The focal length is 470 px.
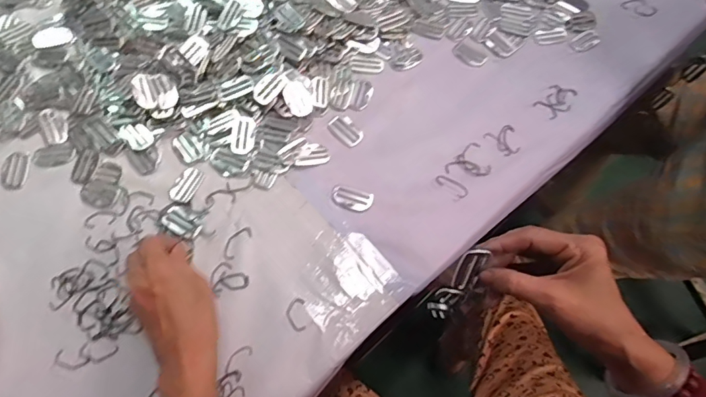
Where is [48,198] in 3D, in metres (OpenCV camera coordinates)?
(-0.356, 0.000, 0.551)

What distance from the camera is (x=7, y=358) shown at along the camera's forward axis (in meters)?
0.473

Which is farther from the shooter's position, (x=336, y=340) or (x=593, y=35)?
(x=593, y=35)

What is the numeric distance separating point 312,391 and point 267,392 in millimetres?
46

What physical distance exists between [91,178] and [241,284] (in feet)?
0.750

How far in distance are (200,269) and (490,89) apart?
0.431m

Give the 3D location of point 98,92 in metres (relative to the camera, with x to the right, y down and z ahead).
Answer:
(-0.322, -0.134, 0.596)

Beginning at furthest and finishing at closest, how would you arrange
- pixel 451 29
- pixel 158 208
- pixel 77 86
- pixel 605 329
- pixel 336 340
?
pixel 451 29 → pixel 77 86 → pixel 158 208 → pixel 336 340 → pixel 605 329

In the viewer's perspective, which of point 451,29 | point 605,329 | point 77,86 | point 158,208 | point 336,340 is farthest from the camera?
point 451,29

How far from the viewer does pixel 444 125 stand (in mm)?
610

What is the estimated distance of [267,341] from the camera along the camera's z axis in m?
0.491

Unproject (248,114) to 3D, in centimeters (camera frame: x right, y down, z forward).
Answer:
(-13.1, -10.7, 59.5)

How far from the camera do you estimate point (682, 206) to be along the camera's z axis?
70.0 cm

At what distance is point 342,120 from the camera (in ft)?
1.975

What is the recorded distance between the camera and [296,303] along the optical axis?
50.6cm

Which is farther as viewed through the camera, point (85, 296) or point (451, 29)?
point (451, 29)

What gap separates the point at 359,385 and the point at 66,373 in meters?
0.343

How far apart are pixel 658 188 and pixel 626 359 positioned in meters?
0.485

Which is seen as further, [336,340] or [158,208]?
[158,208]

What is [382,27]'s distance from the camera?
0.650 meters

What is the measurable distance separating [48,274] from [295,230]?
10.59 inches

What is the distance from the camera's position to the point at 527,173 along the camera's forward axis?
584 mm

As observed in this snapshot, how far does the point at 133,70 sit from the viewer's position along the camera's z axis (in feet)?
1.937
